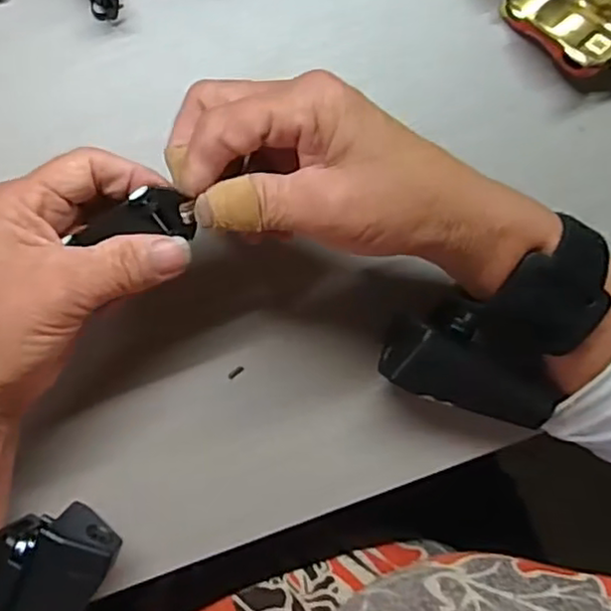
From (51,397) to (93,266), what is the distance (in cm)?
9.7

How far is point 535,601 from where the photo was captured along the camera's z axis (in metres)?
0.27

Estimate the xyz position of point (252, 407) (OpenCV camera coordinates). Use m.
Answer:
(-0.029, 0.048, 0.332)

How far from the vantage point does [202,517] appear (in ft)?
1.06

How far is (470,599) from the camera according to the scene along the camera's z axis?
0.27 metres

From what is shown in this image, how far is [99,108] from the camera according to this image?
1.062 feet

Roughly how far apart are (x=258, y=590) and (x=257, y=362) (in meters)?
0.12

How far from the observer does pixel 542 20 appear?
35.9 cm

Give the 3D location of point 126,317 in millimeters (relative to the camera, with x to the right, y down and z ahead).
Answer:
(-90, 5, 317)

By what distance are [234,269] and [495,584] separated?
0.17m

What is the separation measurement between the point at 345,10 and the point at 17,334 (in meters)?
0.25

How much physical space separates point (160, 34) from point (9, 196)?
0.14 meters

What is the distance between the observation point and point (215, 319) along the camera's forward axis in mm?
333

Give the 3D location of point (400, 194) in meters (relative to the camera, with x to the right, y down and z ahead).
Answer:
(0.032, -0.042, 0.243)

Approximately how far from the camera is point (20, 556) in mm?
271

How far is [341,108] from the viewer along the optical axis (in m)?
0.24

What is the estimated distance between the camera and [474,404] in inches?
12.41
